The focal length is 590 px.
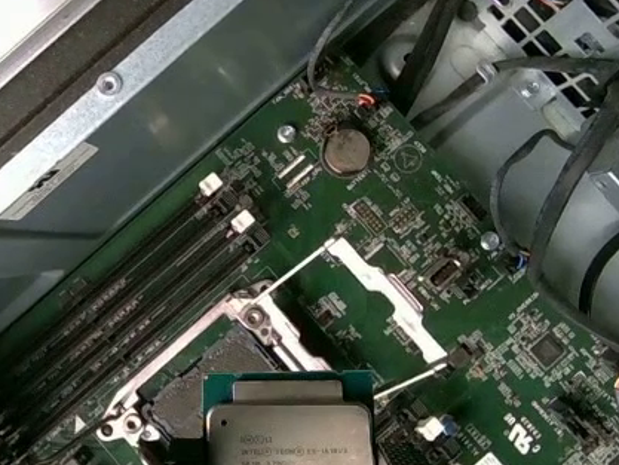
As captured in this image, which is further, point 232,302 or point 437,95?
point 437,95

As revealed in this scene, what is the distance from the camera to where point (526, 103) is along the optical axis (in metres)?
0.284

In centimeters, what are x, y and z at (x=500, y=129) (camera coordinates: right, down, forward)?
(8.9, -4.8, 28.3)

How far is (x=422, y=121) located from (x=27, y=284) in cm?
19.3

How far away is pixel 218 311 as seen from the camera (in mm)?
256

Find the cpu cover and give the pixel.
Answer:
[385, 291]

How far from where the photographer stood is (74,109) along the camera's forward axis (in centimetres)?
11.0

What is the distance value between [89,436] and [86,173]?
143 mm

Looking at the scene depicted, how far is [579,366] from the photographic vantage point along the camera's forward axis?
26.8 cm

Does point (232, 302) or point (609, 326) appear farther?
point (609, 326)

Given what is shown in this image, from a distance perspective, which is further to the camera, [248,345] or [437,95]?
[437,95]

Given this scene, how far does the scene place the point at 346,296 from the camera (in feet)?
0.859

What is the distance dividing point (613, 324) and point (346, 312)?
0.124 m

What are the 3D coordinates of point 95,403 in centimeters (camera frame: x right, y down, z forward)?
(-9.5, 7.6, 25.4)

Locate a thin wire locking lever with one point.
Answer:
(408,382)

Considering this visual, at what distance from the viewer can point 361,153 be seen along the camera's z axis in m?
0.258

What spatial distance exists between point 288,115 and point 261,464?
0.159 meters

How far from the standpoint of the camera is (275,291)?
258 millimetres

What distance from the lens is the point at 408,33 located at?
0.919 feet
